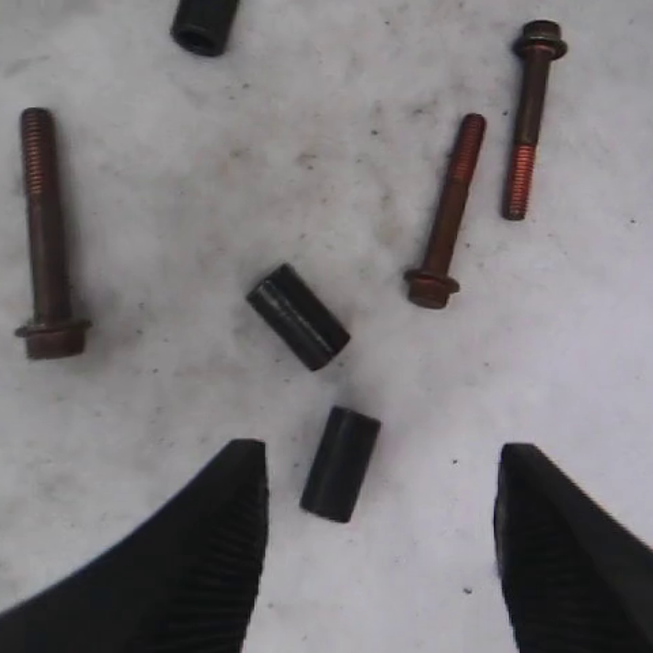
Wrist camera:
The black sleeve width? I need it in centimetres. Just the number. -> 1.7
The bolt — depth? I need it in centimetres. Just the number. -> 23.9
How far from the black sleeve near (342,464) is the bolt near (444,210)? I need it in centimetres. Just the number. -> 9.5
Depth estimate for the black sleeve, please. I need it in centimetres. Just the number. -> 21.4
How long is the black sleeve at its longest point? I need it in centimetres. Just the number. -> 3.4
